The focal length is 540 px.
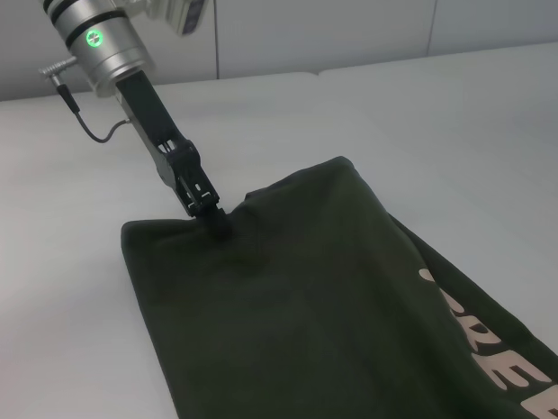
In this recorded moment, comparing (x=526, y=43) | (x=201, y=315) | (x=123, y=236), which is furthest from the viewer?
(x=526, y=43)

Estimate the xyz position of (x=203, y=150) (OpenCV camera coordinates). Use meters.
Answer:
(-0.091, -0.072, 0.662)

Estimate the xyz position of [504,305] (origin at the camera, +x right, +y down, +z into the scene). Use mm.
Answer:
(182, 78, 444)

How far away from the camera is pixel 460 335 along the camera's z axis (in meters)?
0.411

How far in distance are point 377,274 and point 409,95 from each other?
0.437 metres

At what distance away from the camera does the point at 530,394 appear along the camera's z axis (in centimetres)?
37.0

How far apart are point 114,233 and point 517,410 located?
0.365 meters

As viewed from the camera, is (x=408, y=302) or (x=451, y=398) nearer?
(x=451, y=398)

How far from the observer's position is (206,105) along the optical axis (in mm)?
779

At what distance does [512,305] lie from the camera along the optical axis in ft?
1.457

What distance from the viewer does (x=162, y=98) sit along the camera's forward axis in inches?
31.27

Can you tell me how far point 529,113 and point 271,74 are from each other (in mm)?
395

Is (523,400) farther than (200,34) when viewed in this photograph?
No

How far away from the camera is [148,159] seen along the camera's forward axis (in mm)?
642

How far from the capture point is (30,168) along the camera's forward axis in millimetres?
617

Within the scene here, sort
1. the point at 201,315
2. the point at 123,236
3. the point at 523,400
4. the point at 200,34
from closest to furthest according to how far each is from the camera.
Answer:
the point at 523,400
the point at 201,315
the point at 123,236
the point at 200,34

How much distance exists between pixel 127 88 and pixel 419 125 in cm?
43.4

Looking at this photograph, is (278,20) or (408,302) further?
(278,20)

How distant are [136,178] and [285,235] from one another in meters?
0.195

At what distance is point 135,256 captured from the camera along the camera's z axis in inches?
19.09

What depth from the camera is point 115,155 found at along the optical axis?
647 mm

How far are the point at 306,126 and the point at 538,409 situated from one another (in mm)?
459

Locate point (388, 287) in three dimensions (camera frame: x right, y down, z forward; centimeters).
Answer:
(9.2, 6.6, 46.0)
